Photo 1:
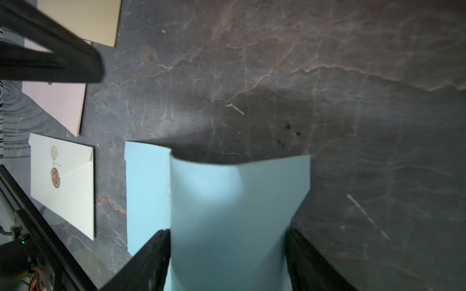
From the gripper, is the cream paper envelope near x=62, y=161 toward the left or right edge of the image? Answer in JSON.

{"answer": "left"}

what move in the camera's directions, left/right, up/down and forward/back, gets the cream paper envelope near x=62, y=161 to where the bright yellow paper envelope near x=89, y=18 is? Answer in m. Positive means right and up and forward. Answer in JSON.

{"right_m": 0.082, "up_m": 0.156, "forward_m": -0.050}

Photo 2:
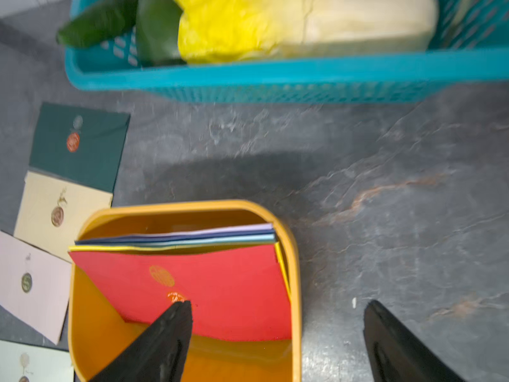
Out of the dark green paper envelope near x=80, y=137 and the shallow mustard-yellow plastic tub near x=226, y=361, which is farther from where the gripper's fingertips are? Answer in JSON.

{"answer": "dark green paper envelope"}

